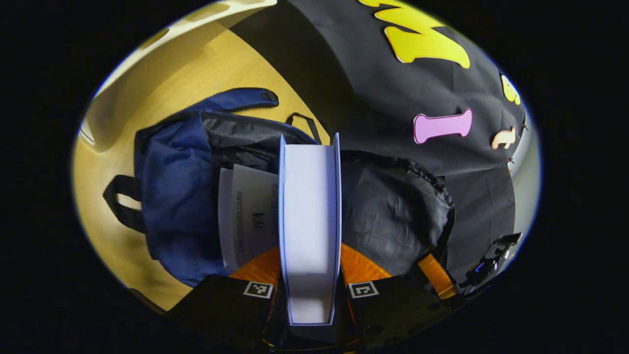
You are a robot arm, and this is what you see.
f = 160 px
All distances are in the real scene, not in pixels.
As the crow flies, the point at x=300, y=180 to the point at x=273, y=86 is 371 millimetres.
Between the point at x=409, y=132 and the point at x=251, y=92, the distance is 538 millimetres.
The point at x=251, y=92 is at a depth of 250 millimetres.
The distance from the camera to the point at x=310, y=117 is 501 millimetres.
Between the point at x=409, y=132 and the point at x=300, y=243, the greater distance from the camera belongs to the point at x=409, y=132.
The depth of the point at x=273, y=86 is 333 millimetres.
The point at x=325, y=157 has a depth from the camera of 108 millimetres.
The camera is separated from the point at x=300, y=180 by 105 millimetres.
